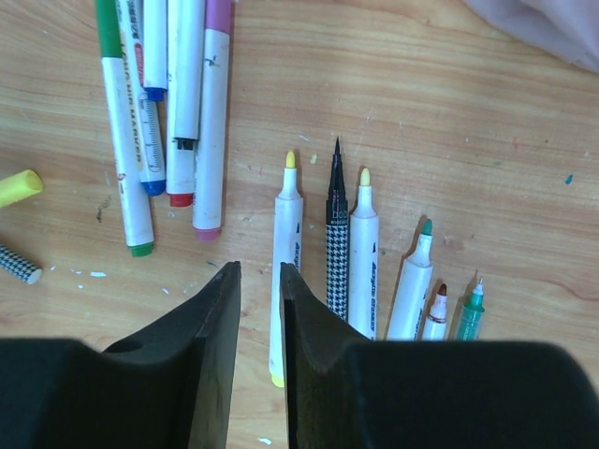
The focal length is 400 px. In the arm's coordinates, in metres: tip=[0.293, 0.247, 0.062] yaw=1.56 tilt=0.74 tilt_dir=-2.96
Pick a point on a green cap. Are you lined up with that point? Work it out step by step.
Green cap: at (109, 32)
Spot straight below the gripper: (277, 252)
Error right in the image ≈ -0.073 m
Error up in the image ≈ 0.098 m
Image right, in the arm's axes = (cos(yaw), sin(yaw)) = (cos(1.56), sin(1.56)) = (0.011, 1.000)
Image up, in the arm's axes = (-sin(yaw), cos(yaw)) = (-1.000, 0.011)
Move = error right × image right + error up × image up = -0.073 × (0.011, 1.000) + 0.098 × (-1.000, 0.011) = (-0.099, -0.072) m
Target = tip + move = (0.293, 0.247) + (-0.099, -0.072) = (0.194, 0.175) m
Length of the move = √((-0.099)² + (-0.072)²) = 0.122 m
Lined up (within 0.02 m)? 0.122 ≥ 0.02, so no
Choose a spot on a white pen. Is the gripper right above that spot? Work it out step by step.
White pen: at (363, 220)
Spot straight below the gripper: (277, 252)
Error right in the image ≈ 0.038 m
Error up in the image ≈ 0.016 m
Image right, in the arm's axes = (cos(yaw), sin(yaw)) = (cos(1.56), sin(1.56)) = (0.011, 1.000)
Image up, in the arm's axes = (-sin(yaw), cos(yaw)) = (-1.000, 0.011)
Move = error right × image right + error up × image up = 0.038 × (0.011, 1.000) + 0.016 × (-1.000, 0.011) = (-0.016, 0.038) m
Target = tip + move = (0.293, 0.247) + (-0.016, 0.038) = (0.277, 0.285) m
Length of the move = √((-0.016)² + 0.038²) = 0.041 m
Lined up (within 0.02 m)? 0.041 ≥ 0.02, so no
